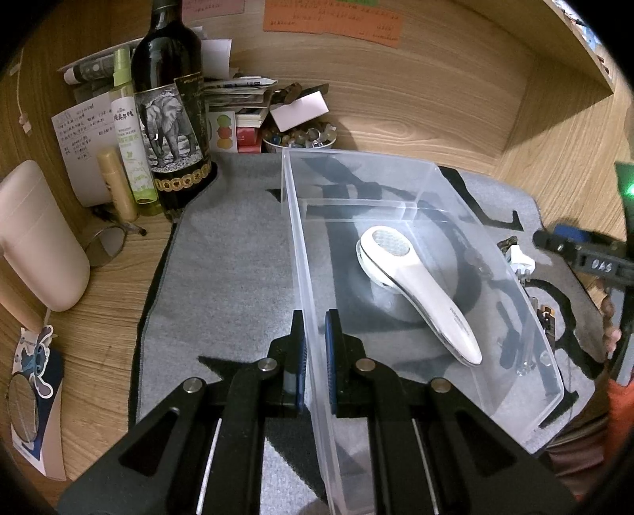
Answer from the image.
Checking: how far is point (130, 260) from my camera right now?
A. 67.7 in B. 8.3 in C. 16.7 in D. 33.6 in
B
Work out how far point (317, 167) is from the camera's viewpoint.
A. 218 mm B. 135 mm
A
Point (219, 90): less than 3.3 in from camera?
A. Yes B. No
B
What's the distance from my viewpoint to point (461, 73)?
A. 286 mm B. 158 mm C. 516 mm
A
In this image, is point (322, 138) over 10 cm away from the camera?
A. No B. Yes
B
